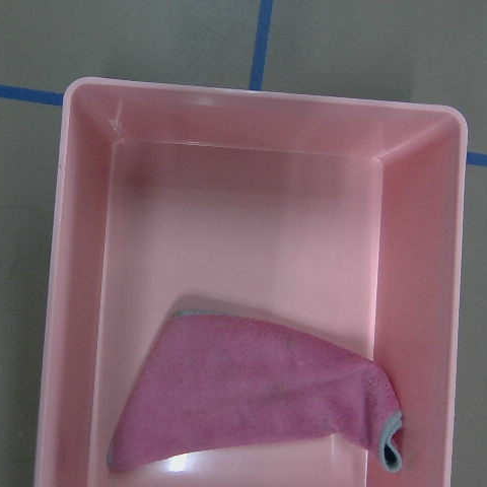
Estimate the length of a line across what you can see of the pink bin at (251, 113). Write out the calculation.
Real span ≈ 24.4 cm
Opposite edges: (49, 281), (458, 303)
Apparent span = sqrt((458 - 49)^2 + (303 - 281)^2) = 410 px
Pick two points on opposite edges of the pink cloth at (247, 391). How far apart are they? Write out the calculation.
Real span ≈ 19.6 cm
Opposite edges: (131, 392), (393, 391)
Apparent span = sqrt((393 - 131)^2 + (392 - 391)^2) = 262 px
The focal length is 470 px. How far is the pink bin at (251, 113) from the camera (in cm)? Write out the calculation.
Distance = focal length * real span / apparent span = 470 * 24.4 / 410 = 28.0 cm
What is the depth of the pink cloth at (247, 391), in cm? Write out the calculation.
Distance = focal length * real span / apparent span = 470 * 19.6 / 262 = 35.2 cm
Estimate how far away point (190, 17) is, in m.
0.384
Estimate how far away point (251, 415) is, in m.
0.361
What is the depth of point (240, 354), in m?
0.359
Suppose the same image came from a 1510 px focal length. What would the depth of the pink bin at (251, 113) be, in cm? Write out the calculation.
Distance = focal length * real span / apparent span = 1510 * 24.4 / 410 = 89.9 cm
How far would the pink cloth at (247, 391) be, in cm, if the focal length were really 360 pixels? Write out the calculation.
Distance = focal length * real span / apparent span = 360 * 19.6 / 262 = 26.9 cm
